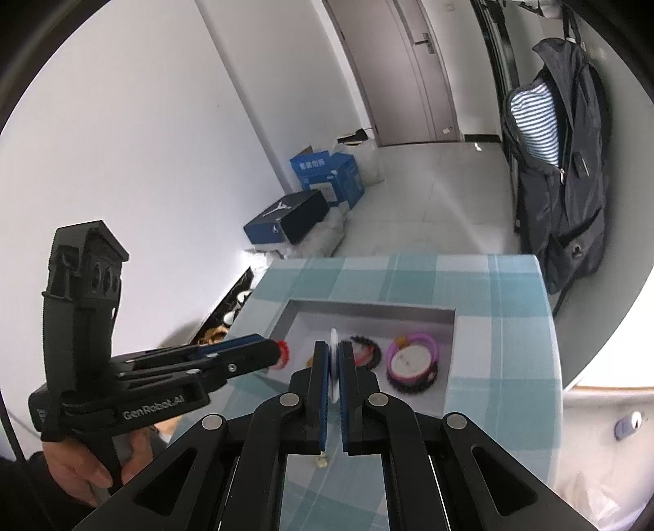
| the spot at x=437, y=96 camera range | 162.9 cm |
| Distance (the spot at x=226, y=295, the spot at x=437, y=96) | 227.6 cm |
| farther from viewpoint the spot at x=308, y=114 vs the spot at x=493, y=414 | the spot at x=308, y=114 |
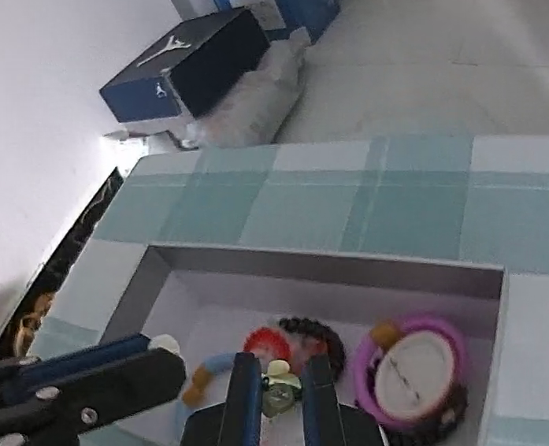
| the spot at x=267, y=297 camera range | 25.7 cm |
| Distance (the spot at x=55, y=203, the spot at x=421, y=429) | 105.6 cm |
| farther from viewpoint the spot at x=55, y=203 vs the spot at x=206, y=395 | the spot at x=55, y=203 |
